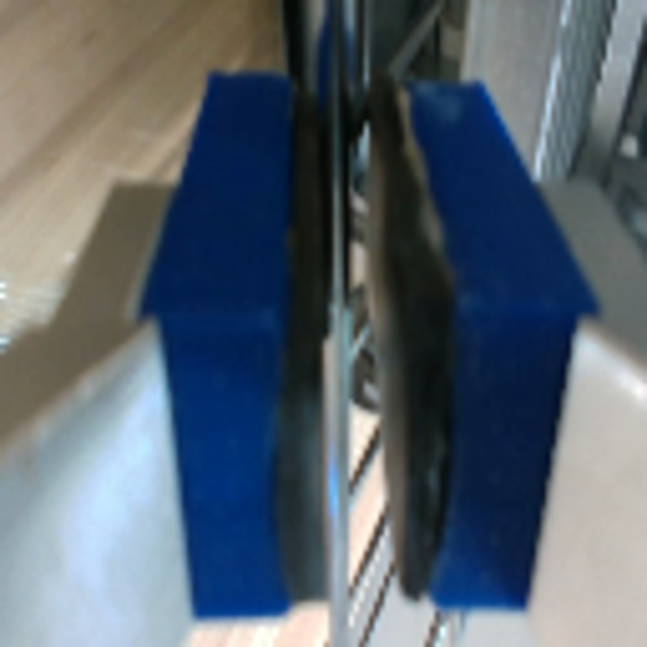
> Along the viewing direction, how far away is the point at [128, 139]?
19.2 centimeters
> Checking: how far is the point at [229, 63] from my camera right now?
22.6 centimeters
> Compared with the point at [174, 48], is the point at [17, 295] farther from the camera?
no
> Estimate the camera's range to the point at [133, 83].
18.8 centimeters
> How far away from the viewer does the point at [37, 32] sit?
15.5 centimeters
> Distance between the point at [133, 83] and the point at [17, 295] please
5.7 centimeters
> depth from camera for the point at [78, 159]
17.6 centimeters
